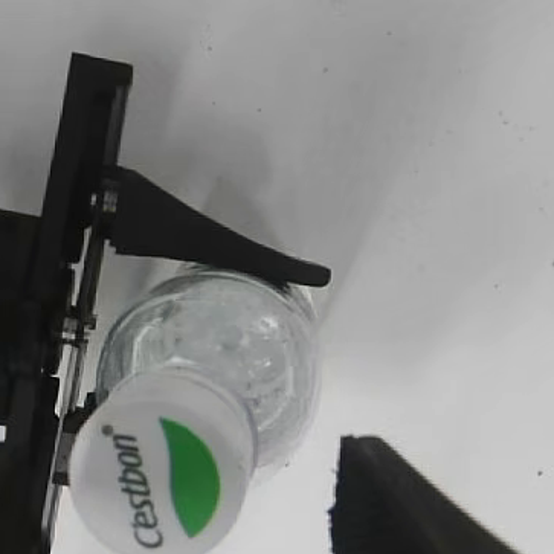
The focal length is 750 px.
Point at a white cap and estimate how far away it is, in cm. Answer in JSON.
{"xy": [162, 461], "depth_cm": 12.6}
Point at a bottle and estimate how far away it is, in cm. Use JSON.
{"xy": [223, 411], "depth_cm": 12.9}
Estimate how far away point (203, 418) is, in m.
0.127
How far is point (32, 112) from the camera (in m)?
0.295
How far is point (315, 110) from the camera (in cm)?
28.0
